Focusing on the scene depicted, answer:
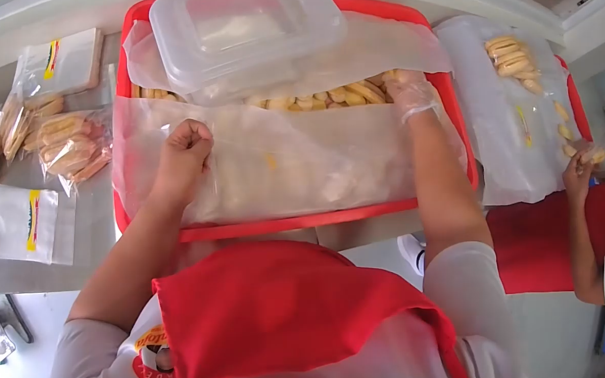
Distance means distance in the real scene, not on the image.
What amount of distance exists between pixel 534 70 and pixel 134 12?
92.0 cm

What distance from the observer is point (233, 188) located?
442 mm

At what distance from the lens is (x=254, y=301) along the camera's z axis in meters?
0.246

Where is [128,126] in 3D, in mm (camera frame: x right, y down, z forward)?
(-250, -90, 394)

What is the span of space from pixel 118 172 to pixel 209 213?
14.0 cm

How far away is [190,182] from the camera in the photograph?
35.8cm

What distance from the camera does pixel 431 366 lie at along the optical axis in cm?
20.2

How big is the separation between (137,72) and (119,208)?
0.627 feet

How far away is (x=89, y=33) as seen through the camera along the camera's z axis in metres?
0.456

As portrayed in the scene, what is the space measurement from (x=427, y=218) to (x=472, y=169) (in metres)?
0.208

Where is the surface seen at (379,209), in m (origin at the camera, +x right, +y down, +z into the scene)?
(0.117, 0.031, 0.468)

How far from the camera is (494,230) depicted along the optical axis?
0.762 m

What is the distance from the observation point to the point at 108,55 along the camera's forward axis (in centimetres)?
49.2

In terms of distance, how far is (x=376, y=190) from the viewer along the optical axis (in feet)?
1.531

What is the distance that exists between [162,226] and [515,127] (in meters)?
0.715

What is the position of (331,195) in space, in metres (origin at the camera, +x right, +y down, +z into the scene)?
(0.042, 0.010, 0.461)

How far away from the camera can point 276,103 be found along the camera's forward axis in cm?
49.3
